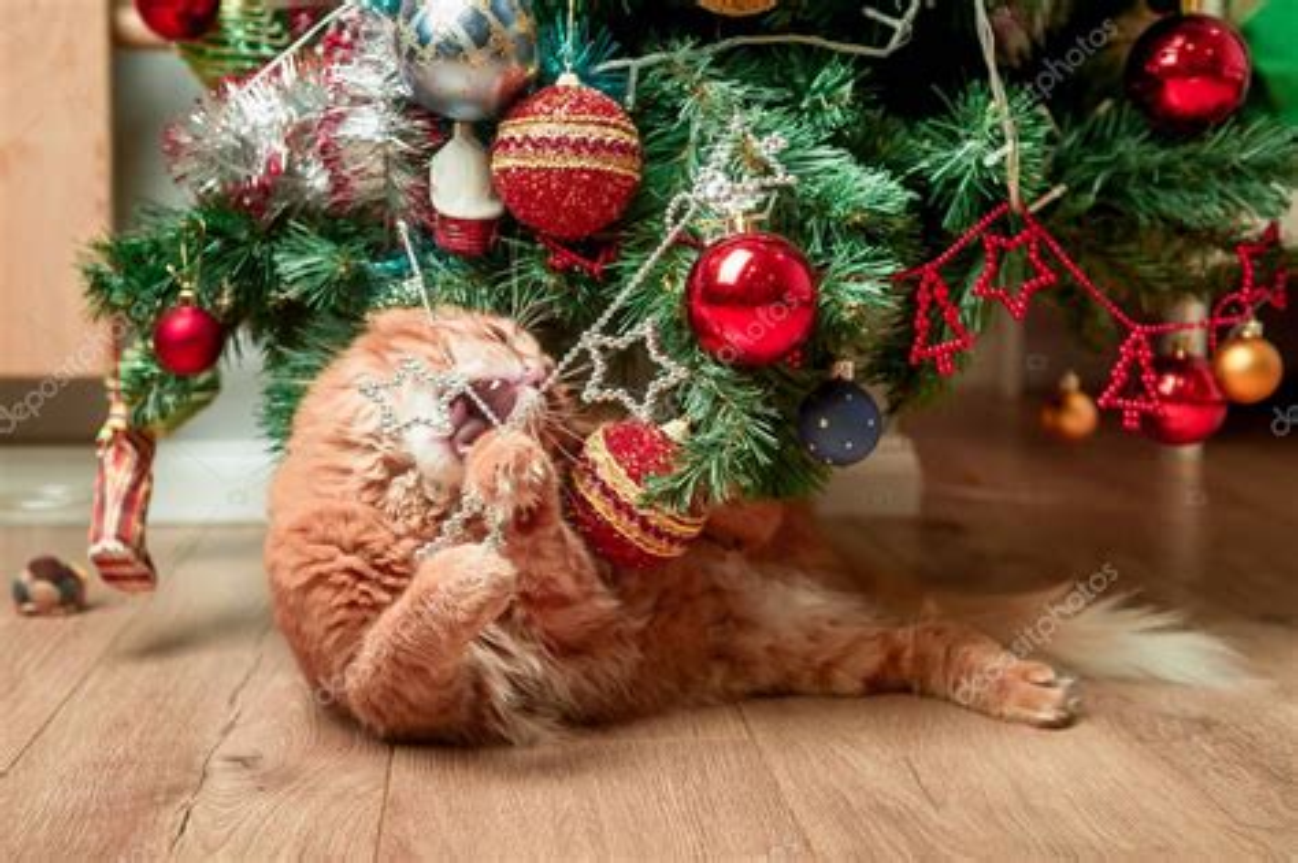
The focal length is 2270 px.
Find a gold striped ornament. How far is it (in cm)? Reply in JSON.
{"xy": [625, 491], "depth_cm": 115.1}
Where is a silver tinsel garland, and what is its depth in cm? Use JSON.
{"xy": [310, 132], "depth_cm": 128.8}
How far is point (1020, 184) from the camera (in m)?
1.179
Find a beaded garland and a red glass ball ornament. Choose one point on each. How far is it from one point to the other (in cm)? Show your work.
Beaded garland: at (1137, 332), depth ≈ 122.1 cm
Red glass ball ornament: at (565, 160), depth ≈ 114.7 cm
Gap across the image ≈ 31.7 cm
Depth gap = 122.1 − 114.7 = 7.4 cm
Straight-line distance = √(gap across the image² + depth gap²) = √(31.7² + 7.4²) = 32.6 cm
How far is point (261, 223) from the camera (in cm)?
132.4
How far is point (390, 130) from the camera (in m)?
1.233
